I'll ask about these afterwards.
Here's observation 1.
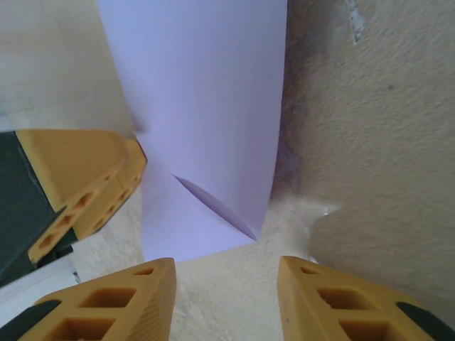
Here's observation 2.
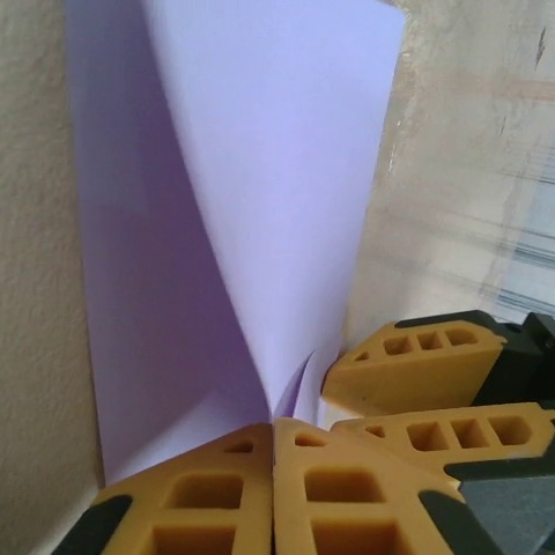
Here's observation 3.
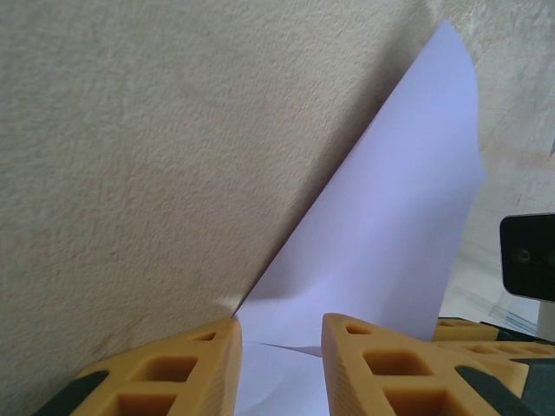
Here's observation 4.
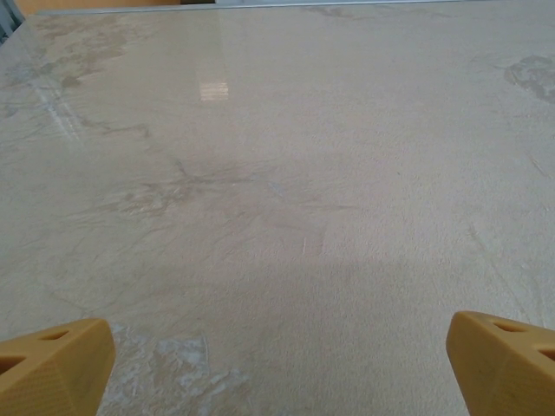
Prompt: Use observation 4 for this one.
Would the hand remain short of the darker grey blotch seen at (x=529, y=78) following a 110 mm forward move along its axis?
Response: yes

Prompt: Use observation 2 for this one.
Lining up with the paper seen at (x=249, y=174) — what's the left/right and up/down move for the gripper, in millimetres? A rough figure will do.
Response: That's 4 mm left and 51 mm up.

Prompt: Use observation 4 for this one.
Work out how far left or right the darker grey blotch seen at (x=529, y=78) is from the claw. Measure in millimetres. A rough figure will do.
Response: Looks like 203 mm right.

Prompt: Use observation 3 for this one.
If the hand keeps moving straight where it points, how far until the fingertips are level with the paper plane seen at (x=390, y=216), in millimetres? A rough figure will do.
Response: That'd be 41 mm.

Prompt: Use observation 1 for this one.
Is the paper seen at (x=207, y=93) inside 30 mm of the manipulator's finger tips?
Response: no

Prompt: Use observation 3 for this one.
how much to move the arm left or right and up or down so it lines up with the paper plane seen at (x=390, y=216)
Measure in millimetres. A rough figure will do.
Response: 42 mm right and 13 mm up, roughly.

